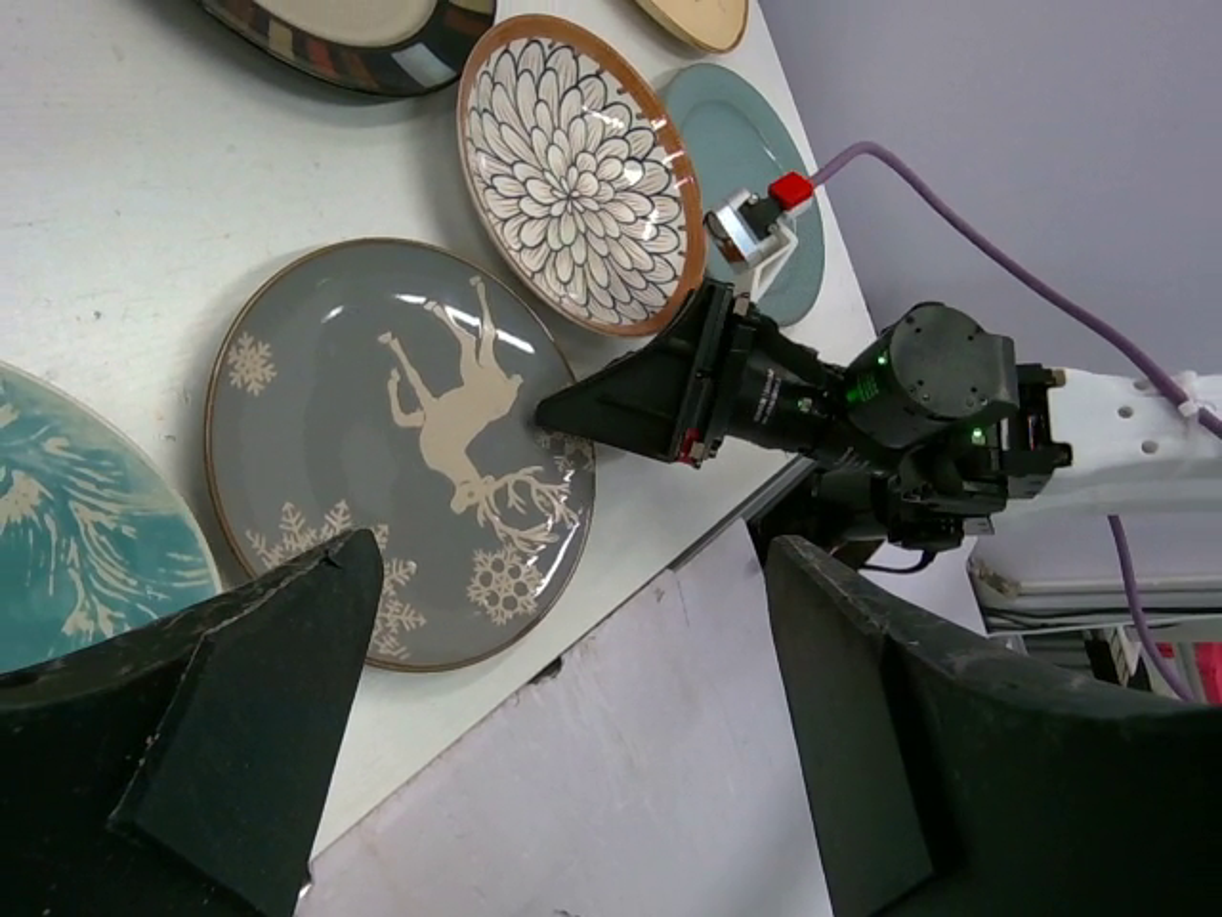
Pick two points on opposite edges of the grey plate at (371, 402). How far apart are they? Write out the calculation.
Real size ≈ 21.3 cm
Edge pixels: (235, 324), (572, 572)
Apparent size = √((572 - 235)² + (572 - 324)²) = 418 px
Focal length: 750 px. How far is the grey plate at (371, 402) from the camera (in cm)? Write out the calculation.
Distance = focal length × real size / apparent size = 750 × 21.3 / 418 = 38.2 cm
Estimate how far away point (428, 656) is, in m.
0.356
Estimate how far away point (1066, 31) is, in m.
0.634
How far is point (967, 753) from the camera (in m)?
0.067
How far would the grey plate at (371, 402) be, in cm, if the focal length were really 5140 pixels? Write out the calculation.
Distance = focal length × real size / apparent size = 5140 × 21.3 / 418 = 261.9 cm
